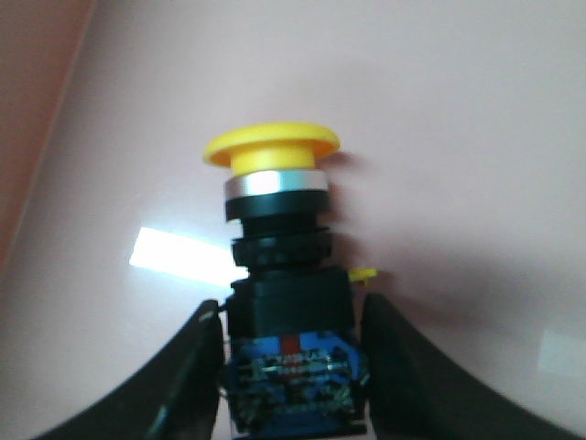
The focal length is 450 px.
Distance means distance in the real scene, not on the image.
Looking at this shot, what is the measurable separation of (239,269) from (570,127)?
0.120 metres

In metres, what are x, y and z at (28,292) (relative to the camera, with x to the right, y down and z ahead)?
(-0.084, 0.027, 0.147)

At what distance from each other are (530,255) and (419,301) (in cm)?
3.9

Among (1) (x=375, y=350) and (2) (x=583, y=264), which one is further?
(2) (x=583, y=264)

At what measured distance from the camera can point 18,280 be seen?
14.7 centimetres

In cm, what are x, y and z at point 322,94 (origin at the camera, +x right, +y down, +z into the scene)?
(1.1, -3.9, 15.6)

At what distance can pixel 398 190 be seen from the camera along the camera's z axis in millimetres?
150

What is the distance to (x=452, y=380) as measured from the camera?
75 mm

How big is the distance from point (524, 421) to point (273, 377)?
0.051 meters

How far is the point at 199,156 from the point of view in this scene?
0.153 meters

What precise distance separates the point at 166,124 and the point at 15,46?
47 mm

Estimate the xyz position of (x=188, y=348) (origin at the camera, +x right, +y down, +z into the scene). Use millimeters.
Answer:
(-20, 27, 88)

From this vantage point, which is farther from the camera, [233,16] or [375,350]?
[233,16]

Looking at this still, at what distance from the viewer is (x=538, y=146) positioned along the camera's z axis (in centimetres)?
15.1

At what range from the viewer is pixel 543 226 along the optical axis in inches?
5.79

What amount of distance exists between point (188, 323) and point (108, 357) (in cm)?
6.1

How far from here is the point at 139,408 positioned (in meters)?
0.069

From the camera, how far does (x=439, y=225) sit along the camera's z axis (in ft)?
0.485

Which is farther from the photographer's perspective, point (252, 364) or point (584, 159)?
point (584, 159)

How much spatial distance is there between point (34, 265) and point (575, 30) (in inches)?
7.85

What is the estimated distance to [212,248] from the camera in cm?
14.8
